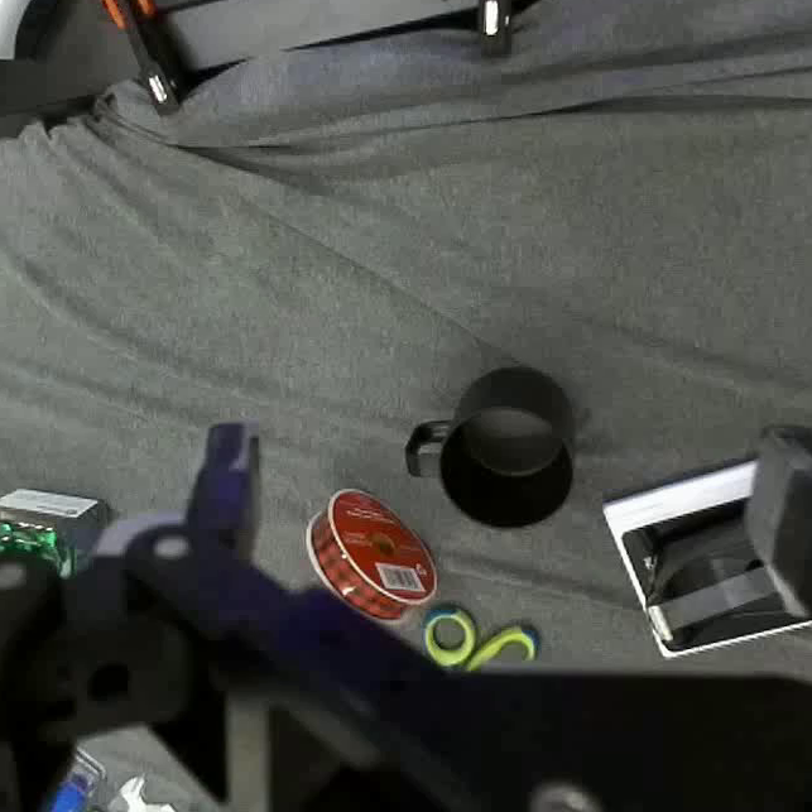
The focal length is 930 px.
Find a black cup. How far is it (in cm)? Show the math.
Position in the image: (499, 460)
Opposite edges: (449, 497), (569, 404)
Size in the image = √((569 - 449)² + (497 - 404)²) = 152 px
Actual size ≈ 10.1 cm
Depth = focal length × actual size / size in the image = 930 × 10.1 / 152 = 61.8 cm
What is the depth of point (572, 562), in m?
0.686
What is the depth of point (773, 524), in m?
0.155
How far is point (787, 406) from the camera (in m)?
0.616
